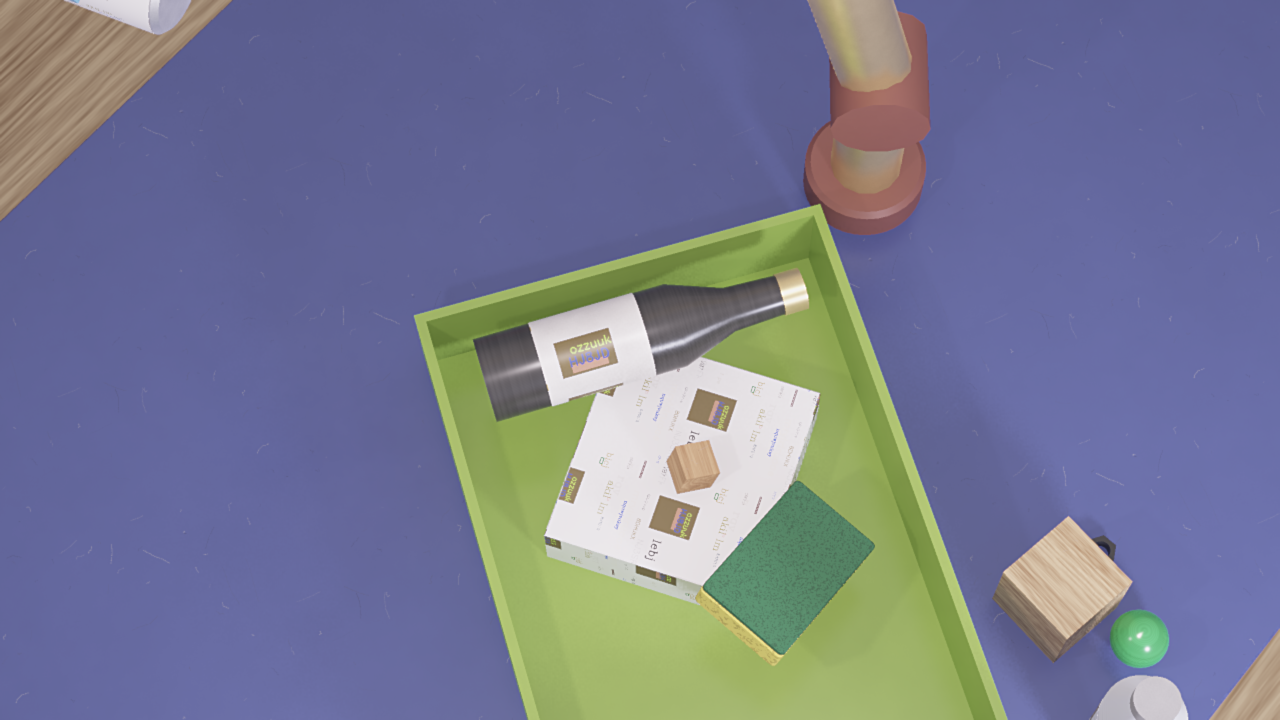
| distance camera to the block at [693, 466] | 1.6 m |
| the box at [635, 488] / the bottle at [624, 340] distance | 0.1 m |
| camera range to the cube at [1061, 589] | 1.6 m |
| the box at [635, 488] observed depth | 1.6 m |
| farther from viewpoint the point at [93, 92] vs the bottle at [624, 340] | the point at [93, 92] |
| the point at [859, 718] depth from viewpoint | 1.6 m |
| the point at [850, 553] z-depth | 1.6 m |
